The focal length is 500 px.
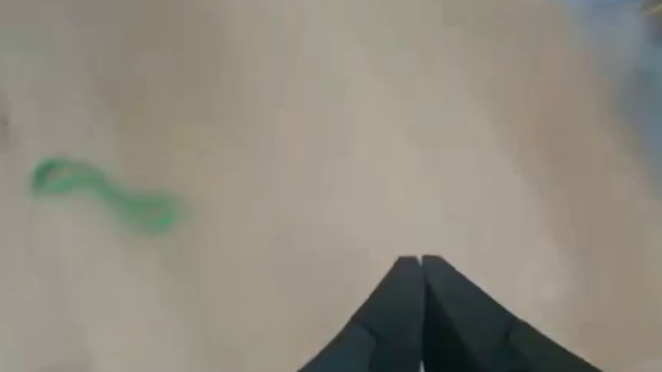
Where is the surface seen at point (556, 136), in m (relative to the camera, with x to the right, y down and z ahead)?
(0.123, -0.027, 0.265)

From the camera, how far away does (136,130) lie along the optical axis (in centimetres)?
26.8

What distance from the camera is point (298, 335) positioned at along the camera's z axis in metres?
0.245

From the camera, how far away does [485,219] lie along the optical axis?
0.839ft

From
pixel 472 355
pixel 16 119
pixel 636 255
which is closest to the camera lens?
pixel 472 355

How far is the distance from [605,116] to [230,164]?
205 millimetres

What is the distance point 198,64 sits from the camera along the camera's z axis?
27.6cm

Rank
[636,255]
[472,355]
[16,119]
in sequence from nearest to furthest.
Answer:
1. [472,355]
2. [636,255]
3. [16,119]

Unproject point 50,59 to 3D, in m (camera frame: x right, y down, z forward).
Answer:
(-0.148, -0.067, 0.278)

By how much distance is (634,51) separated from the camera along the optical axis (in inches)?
10.74

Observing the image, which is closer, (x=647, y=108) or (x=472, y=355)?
(x=472, y=355)

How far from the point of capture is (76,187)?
262mm

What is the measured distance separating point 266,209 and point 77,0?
0.512 feet

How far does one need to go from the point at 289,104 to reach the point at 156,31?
0.083 m

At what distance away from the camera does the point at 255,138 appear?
0.876 feet

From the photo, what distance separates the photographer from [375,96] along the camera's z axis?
271 millimetres

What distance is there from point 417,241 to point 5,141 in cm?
21.7

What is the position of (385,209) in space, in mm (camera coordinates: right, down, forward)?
(28, 12, 258)

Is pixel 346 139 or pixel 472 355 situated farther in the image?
pixel 346 139

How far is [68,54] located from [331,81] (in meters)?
0.140

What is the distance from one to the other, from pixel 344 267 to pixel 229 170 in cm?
7.8

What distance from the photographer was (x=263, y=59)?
276 mm
